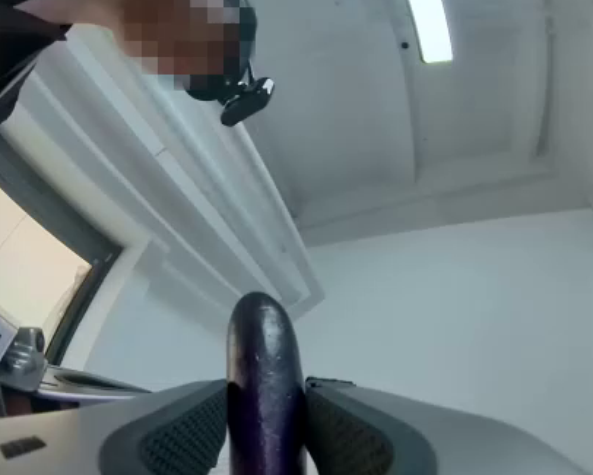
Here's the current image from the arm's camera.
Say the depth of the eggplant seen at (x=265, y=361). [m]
Maybe 0.096 m.

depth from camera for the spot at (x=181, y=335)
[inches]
36.1 in or so.

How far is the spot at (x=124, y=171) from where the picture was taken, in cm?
I'd say 79.3 cm.

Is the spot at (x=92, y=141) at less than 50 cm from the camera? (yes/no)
no

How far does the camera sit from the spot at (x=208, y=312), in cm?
About 110.4 cm from the camera.

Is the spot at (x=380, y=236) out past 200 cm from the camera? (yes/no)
no

